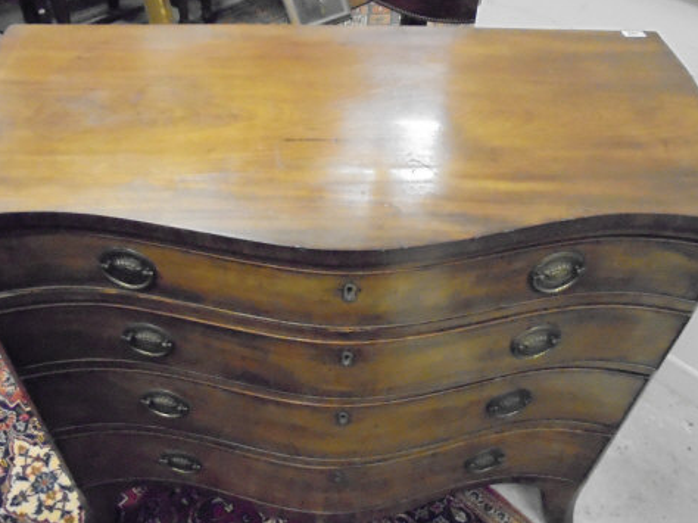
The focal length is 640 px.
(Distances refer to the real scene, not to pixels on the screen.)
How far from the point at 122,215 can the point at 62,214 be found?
3.4 inches

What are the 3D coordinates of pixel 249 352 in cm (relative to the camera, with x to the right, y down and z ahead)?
(-17, 15, 106)

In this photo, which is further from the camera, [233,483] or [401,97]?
[233,483]

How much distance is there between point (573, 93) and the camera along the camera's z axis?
113 centimetres

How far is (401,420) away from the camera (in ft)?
3.91

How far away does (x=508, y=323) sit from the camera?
42.3 inches

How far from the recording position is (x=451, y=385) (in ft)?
3.78

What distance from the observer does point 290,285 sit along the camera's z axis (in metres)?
0.93

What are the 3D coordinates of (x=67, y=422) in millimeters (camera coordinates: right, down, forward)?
(-555, 316, 1241)

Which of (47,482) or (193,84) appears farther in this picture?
(47,482)

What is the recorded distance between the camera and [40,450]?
1.75 m

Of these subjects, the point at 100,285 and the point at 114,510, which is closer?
the point at 100,285

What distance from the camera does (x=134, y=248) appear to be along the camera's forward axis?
935 millimetres

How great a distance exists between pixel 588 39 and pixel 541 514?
1169 millimetres

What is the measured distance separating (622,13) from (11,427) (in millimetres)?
1953

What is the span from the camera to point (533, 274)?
100 centimetres

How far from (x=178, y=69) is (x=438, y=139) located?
483 millimetres

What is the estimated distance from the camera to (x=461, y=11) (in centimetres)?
199

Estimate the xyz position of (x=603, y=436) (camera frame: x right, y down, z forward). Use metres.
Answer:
(0.53, 0.37, 1.35)

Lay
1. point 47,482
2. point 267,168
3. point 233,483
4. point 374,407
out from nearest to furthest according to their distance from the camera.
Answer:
point 267,168 → point 374,407 → point 233,483 → point 47,482

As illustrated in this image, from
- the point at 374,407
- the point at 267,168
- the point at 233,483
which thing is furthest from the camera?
the point at 233,483

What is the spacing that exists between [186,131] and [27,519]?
1.19 metres

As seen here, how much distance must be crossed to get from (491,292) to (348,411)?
0.34 m
